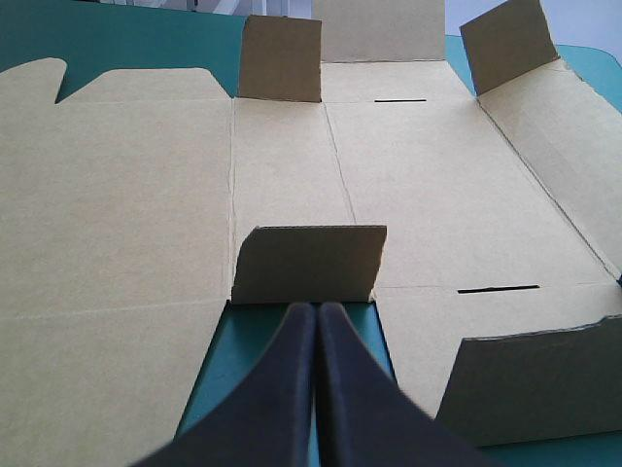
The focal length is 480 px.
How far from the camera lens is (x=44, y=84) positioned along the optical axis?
1.670 ft

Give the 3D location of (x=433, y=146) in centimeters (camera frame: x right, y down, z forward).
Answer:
(12.3, -6.3, 47.4)

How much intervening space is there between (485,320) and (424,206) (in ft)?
0.381

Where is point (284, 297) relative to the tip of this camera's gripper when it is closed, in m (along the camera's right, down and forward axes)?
(-0.017, 0.022, 0.179)

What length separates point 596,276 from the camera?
0.351 metres

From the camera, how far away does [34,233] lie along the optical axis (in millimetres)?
356

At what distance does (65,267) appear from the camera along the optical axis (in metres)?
0.334

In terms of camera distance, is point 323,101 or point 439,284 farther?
point 323,101

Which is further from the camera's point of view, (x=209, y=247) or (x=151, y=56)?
(x=151, y=56)

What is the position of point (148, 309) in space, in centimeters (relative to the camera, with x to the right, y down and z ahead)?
(-10.4, 6.4, 31.1)

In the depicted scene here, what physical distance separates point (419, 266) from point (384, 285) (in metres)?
0.034

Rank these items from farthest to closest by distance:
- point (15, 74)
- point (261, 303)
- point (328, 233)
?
point (15, 74) > point (261, 303) > point (328, 233)

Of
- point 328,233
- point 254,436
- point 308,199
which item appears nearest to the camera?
point 254,436

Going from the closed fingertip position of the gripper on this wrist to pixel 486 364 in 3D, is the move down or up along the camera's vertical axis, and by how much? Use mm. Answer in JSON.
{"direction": "down", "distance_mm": 32}

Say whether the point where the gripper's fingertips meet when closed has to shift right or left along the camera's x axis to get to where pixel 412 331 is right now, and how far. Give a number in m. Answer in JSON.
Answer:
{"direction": "right", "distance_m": 0.065}

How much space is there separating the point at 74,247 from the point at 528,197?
1.205 feet

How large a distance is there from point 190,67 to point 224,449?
1.784 ft

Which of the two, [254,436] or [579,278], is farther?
[579,278]

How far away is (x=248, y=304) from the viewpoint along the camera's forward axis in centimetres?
30.4

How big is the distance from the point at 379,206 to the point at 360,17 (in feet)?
0.927

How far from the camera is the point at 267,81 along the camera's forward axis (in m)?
0.482

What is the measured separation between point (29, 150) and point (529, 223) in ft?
1.420

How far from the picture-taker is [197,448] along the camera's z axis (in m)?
0.062

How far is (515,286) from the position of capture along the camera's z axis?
0.340 meters

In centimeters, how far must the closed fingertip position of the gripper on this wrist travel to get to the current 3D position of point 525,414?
16.1

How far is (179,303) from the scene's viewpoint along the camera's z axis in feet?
1.038

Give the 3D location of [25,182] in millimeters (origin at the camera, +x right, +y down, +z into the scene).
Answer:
(-233, -23, 398)
